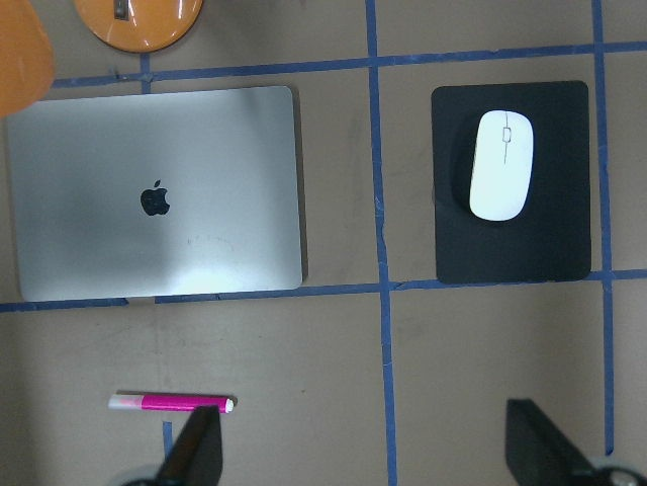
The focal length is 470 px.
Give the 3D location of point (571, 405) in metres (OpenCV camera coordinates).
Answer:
(0.263, 0.180, 0.506)

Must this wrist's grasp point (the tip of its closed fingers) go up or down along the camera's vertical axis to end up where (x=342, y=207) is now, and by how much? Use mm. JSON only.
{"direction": "up", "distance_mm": 95}

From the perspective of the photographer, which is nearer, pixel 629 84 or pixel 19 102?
pixel 19 102

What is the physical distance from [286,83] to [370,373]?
0.322 meters

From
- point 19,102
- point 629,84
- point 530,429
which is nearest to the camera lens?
point 530,429

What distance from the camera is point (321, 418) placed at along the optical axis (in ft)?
1.675

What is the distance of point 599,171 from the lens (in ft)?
1.619

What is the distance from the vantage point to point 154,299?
1.662 ft

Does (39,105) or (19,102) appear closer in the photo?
(19,102)

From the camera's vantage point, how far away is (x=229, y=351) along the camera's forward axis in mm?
508

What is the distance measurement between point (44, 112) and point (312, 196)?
298mm

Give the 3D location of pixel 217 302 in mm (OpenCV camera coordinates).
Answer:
(-121, 68, 506)

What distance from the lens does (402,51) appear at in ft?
1.608

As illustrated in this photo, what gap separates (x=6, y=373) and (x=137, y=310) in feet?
0.539

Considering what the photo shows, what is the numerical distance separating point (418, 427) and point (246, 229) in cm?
28.5

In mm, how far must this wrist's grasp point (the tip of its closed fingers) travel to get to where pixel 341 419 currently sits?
376

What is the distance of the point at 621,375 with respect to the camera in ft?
1.653

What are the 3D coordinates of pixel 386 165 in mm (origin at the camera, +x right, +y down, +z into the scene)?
(61, -79, 496)

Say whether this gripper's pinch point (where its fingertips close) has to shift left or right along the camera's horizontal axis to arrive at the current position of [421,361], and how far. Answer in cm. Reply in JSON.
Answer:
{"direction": "right", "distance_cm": 8.8}

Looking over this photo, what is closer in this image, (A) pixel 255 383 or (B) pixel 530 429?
(B) pixel 530 429

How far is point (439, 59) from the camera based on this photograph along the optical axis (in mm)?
490

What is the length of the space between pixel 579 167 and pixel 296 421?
408 millimetres

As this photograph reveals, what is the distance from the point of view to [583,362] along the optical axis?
0.504 metres

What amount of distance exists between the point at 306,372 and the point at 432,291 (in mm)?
162

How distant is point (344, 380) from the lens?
0.508 meters

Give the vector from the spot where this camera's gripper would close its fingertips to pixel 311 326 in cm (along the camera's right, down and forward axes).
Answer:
(-3.0, 3.4, 34.6)

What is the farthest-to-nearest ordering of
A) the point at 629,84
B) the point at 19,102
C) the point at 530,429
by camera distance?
the point at 629,84 > the point at 19,102 > the point at 530,429
